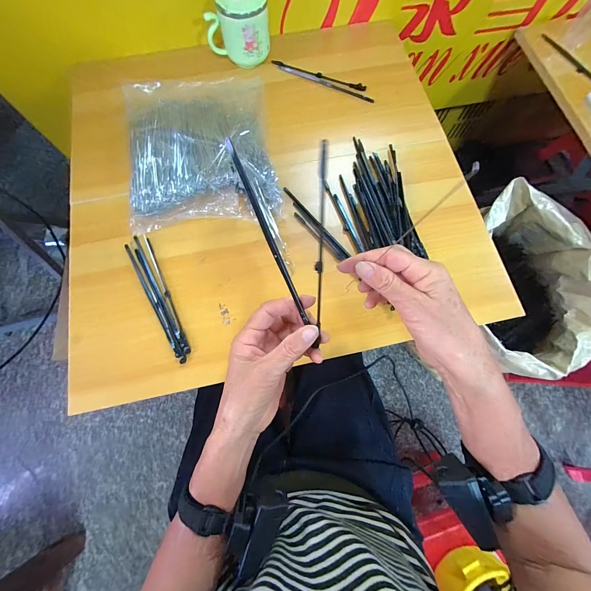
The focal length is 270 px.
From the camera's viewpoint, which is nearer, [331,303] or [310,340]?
[310,340]

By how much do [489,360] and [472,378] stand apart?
19 millimetres

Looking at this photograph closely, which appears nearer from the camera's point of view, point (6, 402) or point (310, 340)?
point (310, 340)

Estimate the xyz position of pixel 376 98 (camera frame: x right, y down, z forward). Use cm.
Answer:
(13.6, -33.2, 45.1)

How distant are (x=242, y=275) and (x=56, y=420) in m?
0.85

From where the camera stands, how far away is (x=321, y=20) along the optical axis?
0.49 metres

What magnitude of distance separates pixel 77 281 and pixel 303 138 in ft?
1.30

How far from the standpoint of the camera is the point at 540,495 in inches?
8.59

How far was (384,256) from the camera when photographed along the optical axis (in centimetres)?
23.8

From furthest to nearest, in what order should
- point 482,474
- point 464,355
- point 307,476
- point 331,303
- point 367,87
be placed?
point 367,87
point 307,476
point 331,303
point 482,474
point 464,355

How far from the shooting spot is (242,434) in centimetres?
23.9

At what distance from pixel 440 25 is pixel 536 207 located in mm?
412

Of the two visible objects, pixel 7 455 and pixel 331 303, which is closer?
pixel 331 303

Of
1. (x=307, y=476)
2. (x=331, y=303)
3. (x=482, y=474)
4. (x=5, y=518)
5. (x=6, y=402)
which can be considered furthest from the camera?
(x=6, y=402)

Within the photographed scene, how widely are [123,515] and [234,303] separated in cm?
80.0

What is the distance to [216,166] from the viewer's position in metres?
0.38

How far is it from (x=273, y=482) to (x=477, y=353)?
0.35 metres

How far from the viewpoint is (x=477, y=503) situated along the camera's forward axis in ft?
0.72

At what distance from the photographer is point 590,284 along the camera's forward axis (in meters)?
0.52

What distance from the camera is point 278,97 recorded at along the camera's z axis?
448 millimetres

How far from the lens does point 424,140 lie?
41.8 centimetres

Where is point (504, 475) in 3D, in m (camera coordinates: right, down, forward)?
(0.175, 0.150, 0.224)

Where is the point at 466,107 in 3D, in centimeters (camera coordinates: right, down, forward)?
(54.8, -60.1, 85.8)
